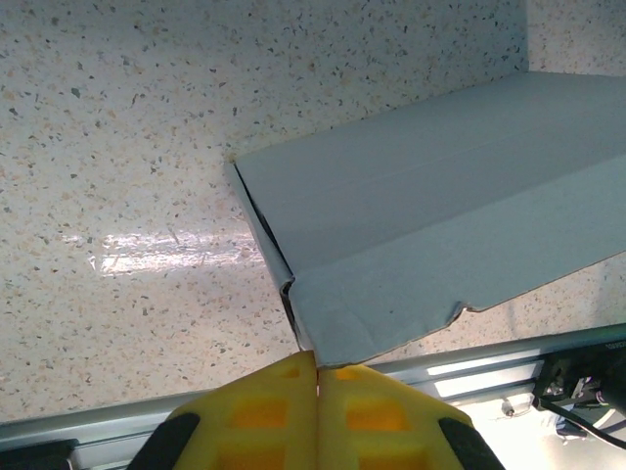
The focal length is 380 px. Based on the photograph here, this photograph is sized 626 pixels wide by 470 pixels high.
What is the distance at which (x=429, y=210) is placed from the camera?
11.0 cm

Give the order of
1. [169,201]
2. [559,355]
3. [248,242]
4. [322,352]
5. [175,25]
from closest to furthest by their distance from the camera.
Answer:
[322,352]
[175,25]
[169,201]
[248,242]
[559,355]

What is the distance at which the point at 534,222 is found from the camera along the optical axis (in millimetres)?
103

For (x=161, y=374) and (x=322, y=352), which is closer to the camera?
(x=322, y=352)

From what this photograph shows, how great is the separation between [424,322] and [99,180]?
0.580 feet

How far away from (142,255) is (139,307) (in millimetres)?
35

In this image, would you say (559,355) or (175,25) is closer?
(175,25)

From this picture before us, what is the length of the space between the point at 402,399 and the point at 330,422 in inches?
0.59

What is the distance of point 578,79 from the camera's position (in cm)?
19.3

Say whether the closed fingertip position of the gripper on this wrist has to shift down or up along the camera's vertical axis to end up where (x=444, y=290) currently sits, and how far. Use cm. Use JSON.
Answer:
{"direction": "up", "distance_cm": 2.1}

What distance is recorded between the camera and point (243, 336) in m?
0.256

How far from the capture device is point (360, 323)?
0.287ft

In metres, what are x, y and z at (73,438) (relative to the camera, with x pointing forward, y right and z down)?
(0.249, -0.158, 0.134)

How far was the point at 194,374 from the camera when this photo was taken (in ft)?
0.842

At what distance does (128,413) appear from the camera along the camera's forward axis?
0.829 feet

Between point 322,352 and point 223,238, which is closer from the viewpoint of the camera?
point 322,352

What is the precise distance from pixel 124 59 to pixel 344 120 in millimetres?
115

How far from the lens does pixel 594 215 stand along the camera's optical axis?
0.104 m

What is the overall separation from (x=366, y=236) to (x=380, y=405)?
0.047 m

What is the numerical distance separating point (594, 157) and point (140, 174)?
0.638 ft

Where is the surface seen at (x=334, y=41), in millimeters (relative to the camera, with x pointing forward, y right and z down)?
(199, 11, -101)

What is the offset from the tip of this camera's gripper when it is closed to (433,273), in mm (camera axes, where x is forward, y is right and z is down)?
(1, 29, -25)

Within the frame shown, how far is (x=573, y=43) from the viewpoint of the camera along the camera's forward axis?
0.243 metres

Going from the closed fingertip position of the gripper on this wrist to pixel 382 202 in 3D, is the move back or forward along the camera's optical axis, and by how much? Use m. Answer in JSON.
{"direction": "forward", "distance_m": 0.026}

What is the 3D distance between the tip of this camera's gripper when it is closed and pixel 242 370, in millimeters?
191

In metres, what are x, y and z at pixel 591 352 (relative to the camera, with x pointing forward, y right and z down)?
(0.385, 0.285, 0.121)

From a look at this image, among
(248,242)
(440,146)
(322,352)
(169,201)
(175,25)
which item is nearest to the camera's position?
(322,352)
